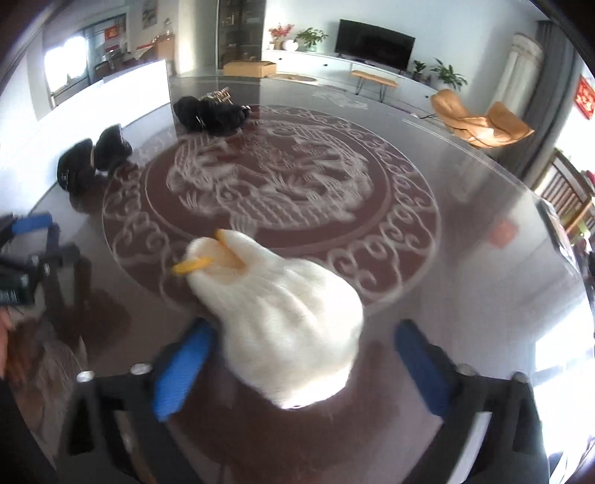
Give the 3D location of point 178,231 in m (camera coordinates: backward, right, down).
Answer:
(-0.148, -0.089, -0.018)

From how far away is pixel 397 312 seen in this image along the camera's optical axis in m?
0.130

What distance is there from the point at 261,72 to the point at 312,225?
2.854m

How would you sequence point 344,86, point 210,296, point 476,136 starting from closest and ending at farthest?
point 210,296 < point 476,136 < point 344,86

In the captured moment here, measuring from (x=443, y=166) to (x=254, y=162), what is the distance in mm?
250

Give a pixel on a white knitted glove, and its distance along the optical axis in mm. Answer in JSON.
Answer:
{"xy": [283, 317], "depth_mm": 94}

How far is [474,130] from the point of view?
3.608 feet

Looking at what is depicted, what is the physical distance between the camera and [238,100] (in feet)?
1.031

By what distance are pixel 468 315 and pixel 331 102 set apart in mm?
385

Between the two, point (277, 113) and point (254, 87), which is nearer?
point (277, 113)

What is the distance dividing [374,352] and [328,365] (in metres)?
0.042

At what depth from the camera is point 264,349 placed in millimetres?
85

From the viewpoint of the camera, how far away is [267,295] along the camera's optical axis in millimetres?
99

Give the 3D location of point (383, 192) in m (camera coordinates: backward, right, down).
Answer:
(-0.196, 0.075, -0.058)

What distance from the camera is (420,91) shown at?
5.802 feet

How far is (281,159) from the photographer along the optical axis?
0.208m

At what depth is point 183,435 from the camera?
0.253 ft

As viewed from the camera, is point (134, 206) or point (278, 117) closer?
point (134, 206)
